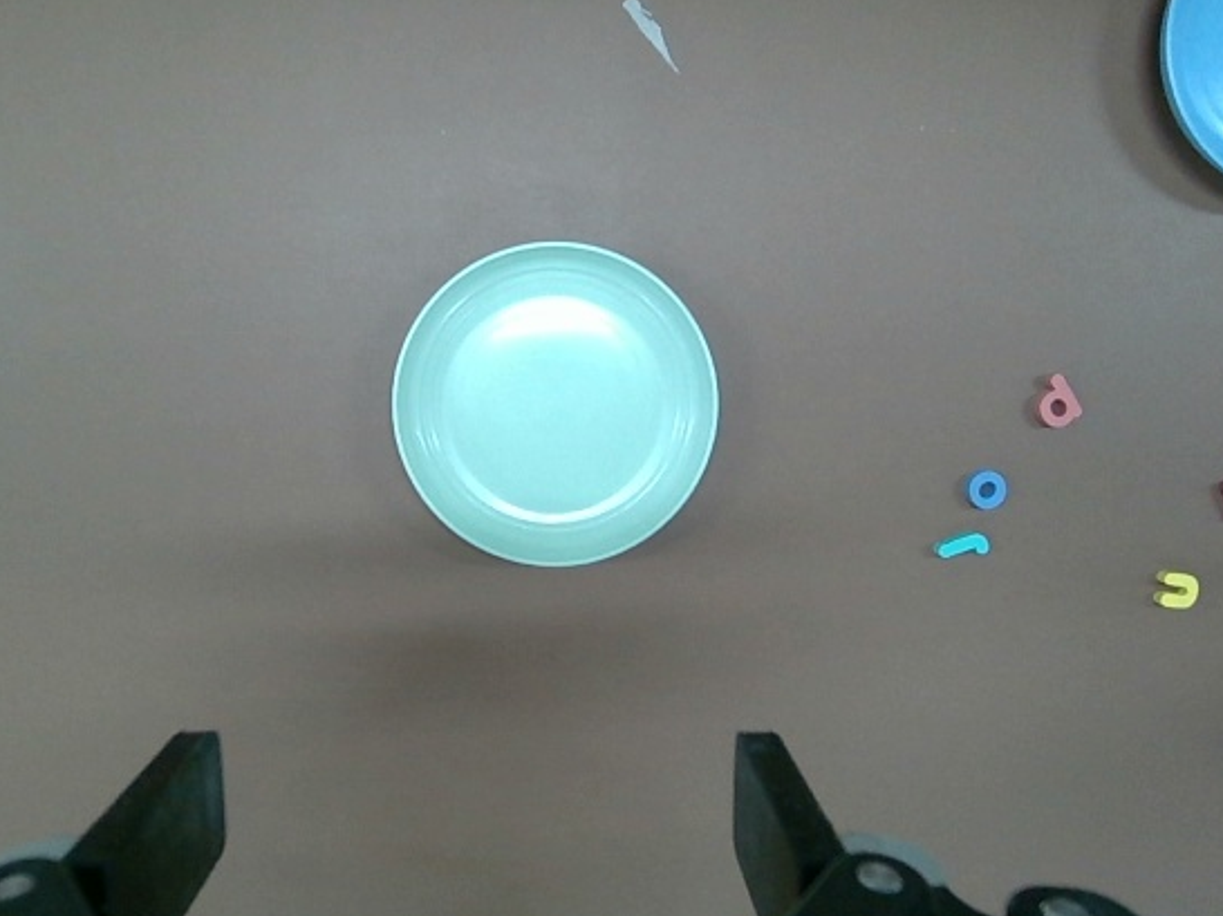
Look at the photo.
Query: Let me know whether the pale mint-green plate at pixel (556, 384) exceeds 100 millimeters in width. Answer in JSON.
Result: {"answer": true}
